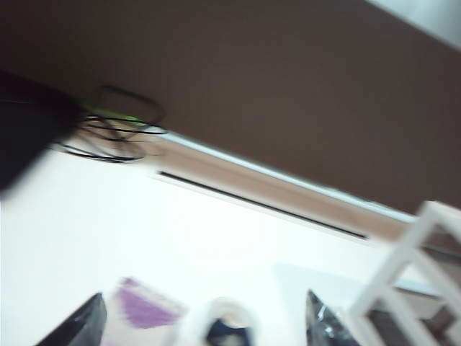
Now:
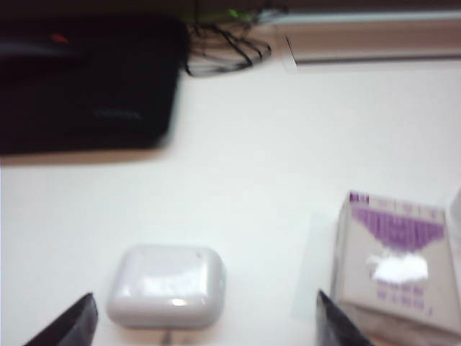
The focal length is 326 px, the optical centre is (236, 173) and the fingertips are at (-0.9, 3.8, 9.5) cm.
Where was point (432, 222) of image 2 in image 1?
[170, 312]
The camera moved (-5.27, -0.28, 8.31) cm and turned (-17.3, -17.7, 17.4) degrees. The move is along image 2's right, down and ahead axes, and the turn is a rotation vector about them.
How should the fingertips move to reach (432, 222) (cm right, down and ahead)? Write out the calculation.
Same point in image 1: (170, 312)
Lens distortion: small
With the camera's turn undone = (170, 312) rotated by (17.3, 17.7, -17.4) degrees = (299, 204)
Disparity in x = 299 - 432 = -133 px
Pixels from centre = 299 - 236 = 63 px
Depth = (focal length * move right - pixels from centre * move ahead) / disparity = (326 * (-5.27) - 63 * 8.31) / (-133) = (-1718.02 - 523.53) / (-133) = -2241.55 / (-133) = 16.9 cm
Right of the camera = (x - centre x) * depth / focal length = (432 - 236) * 16.9 / 326 = 10.2 cm
Down from the camera = (y - centre y) * depth / focal length = (222 - 173) * 16.9 / 326 = 2.5 cm
From the fingertips = (right, down, depth) - fingertips = (10.2, 2.5, 16.9) - (-0.9, 3.8, 9.5) = (11.1, -1.3, 7.4) cm
Is that point where the fingertips would close? no
